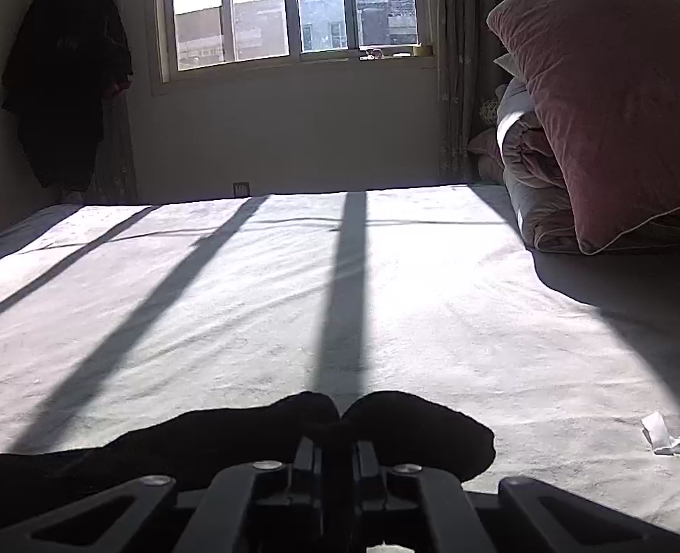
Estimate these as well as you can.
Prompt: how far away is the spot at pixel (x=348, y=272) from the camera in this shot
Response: It's 32.6 in away.

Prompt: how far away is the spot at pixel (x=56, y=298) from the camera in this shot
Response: It's 32.0 in away.

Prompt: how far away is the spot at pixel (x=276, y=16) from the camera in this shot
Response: It's 94.2 in away.

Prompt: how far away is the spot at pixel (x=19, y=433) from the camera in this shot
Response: It's 17.1 in away.

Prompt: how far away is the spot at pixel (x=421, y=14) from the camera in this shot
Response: It's 90.3 in away.

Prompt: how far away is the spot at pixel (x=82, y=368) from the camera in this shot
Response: It's 22.1 in away.

